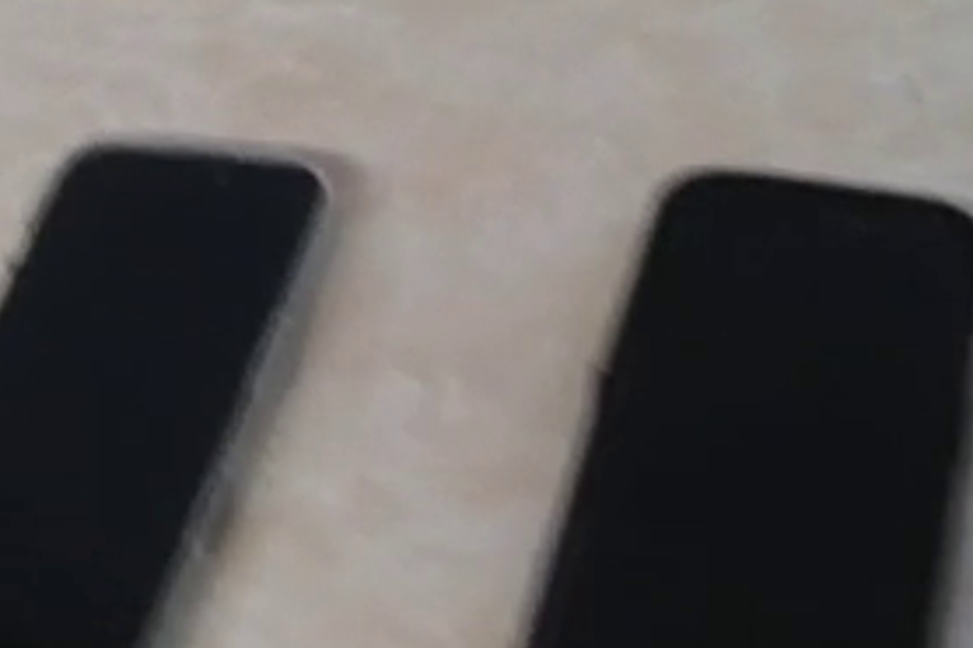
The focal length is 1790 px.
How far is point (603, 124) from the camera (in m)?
0.43
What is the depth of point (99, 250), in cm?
42.4
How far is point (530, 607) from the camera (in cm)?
34.5
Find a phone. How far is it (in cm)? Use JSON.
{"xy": [729, 639], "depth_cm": 32.8}
